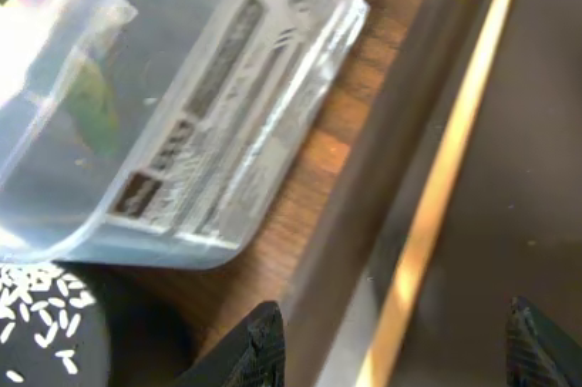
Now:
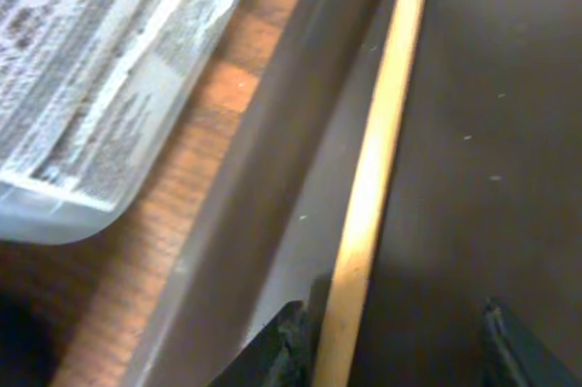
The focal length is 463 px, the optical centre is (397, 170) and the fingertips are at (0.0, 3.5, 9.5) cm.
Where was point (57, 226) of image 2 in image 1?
[203, 260]
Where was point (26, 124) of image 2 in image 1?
[193, 201]
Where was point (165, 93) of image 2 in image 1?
[277, 162]
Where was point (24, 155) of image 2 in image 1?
[191, 220]
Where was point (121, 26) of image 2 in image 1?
[252, 125]
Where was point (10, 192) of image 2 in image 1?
[182, 243]
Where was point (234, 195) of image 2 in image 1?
[329, 242]
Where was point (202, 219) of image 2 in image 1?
[305, 258]
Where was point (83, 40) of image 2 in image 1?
[229, 141]
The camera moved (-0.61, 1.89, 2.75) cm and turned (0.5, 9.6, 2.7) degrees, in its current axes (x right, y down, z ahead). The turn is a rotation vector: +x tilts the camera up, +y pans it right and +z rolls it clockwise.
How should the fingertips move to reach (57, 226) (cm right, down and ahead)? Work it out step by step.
In image 1: (203, 260)
Lens distortion: small
With the camera's turn undone = (203, 260) rotated by (-0.5, -9.6, -2.7) degrees = (109, 284)
Parallax in y = 284 - 226 = 58 px
Pixels from centre = 284 - 170 = 114 px
Depth = (focal length · move down - pixels from centre · move ahead) / parallax = (463 · 1.89 - 114 · 2.75) / 58 = (875.07 - 313.5) / 58 = 561.57 / 58 = 9.7 cm
Right of the camera = (x - centre x) · depth / focal length = (57 - 397) · 9.7 / 463 = -7.1 cm
Down from the camera = (y - centre y) · depth / focal length = (226 - 170) · 9.7 / 463 = 1.2 cm
Offset = (right, down, depth) - fingertips = (-7.1, 1.2, 9.7) - (0.0, 3.5, 9.5) = (-7.1, -2.3, 0.2) cm
If I closed now, would that point be between the fingertips? no
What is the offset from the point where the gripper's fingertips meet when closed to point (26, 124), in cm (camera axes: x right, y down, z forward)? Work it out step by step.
In image 1: (193, 201)
Lens distortion: small
With the camera's turn undone = (193, 201) rotated by (-0.5, -9.6, -2.7) degrees = (94, 221)
Parallax in y = 221 - 124 = 97 px
Pixels from centre = 221 - 170 = 51 px
Depth = (focal length · move down - pixels from centre · move ahead) / parallax = (463 · 1.89 - 51 · 2.75) / 97 = (875.07 - 140.25) / 97 = 734.82 / 97 = 7.6 cm
Right of the camera = (x - centre x) · depth / focal length = (26 - 397) · 7.6 / 463 = -6.1 cm
Down from the camera = (y - centre y) · depth / focal length = (124 - 170) · 7.6 / 463 = -0.8 cm
Offset = (right, down, depth) - fingertips = (-6.1, -0.8, 7.6) - (0.0, 3.5, 9.5) = (-6.1, -4.3, -1.9) cm
If I closed now, would that point be between the fingertips? no
